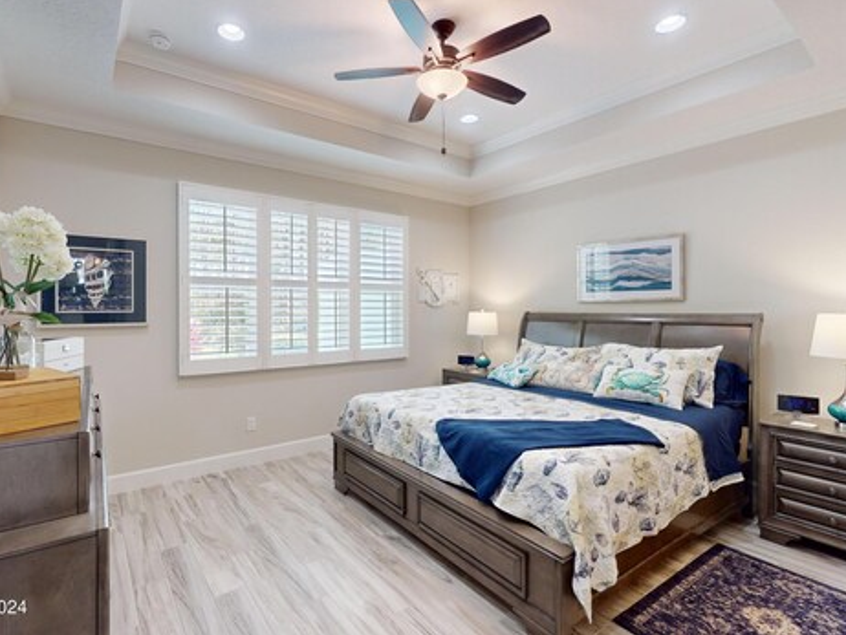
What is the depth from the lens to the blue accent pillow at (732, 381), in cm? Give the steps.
Edge pixels: (732, 361), (732, 408)
Physical span parallel to the image plane ≈ 32.2 cm
Apparent span = 408 − 361 = 47 px
Focal length ≈ 460 px
Distance from the camera = focal length × physical span / apparent span = 460 × 32.2 / 47 = 315.1 cm
